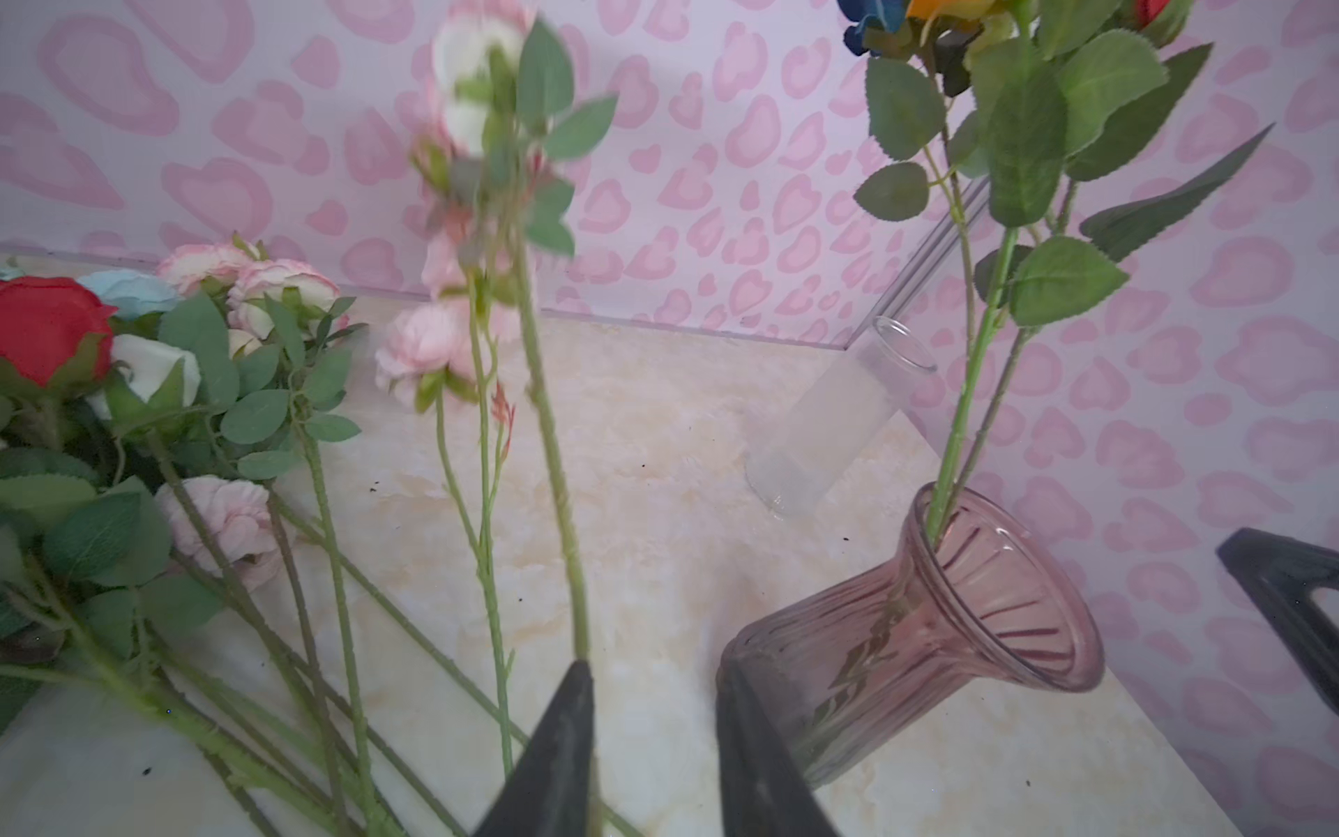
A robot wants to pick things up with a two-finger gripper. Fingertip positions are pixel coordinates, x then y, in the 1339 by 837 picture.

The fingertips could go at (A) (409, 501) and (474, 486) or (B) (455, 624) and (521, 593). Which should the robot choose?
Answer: B

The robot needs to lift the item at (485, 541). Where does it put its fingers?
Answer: [[464, 608], [513, 598]]

